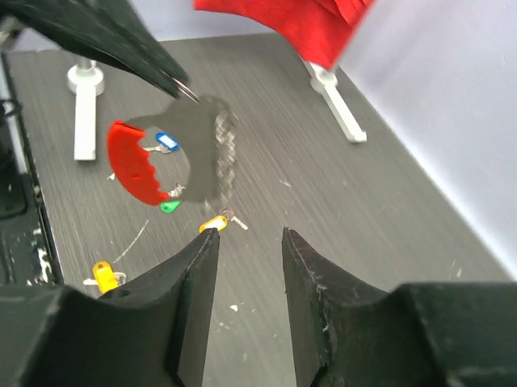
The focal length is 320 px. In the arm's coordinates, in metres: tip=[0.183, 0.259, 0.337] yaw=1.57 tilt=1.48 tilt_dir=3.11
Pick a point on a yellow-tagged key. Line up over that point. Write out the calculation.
Yellow-tagged key: pixel (105, 277)
Where the gripper would land: (186, 346)
Error right in the image ≈ -0.116 m
Error up in the image ≈ 0.078 m
Image right, in the arm's axes = (cos(yaw), sin(yaw)) = (cos(1.57), sin(1.57)) = (0.001, 1.000)
Image up, in the arm's axes = (-sin(yaw), cos(yaw)) = (-1.000, 0.001)
Move = error right × image right + error up × image up = -0.116 × (0.001, 1.000) + 0.078 × (-1.000, 0.001) = (-0.078, -0.116) m
Goal = tip + move = (0.183, 0.259) + (-0.078, -0.116) = (0.105, 0.143) m
Length of the move = √((-0.078)² + (-0.116)²) = 0.140 m
Lined up to begin with (within 0.02 m)? 0.140 ≥ 0.02, so no
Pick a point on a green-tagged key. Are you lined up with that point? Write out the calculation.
Green-tagged key: pixel (171, 209)
Where the gripper would land: (186, 346)
Error right in the image ≈ -0.046 m
Error up in the image ≈ 0.195 m
Image right, in the arm's axes = (cos(yaw), sin(yaw)) = (cos(1.57), sin(1.57)) = (0.001, 1.000)
Image up, in the arm's axes = (-sin(yaw), cos(yaw)) = (-1.000, 0.001)
Move = error right × image right + error up × image up = -0.046 × (0.001, 1.000) + 0.195 × (-1.000, 0.001) = (-0.195, -0.046) m
Goal = tip + move = (0.183, 0.259) + (-0.195, -0.046) = (-0.012, 0.213) m
Length of the move = √((-0.195)² + (-0.046)²) = 0.200 m
Lined up (within 0.02 m)? 0.200 ≥ 0.02, so no
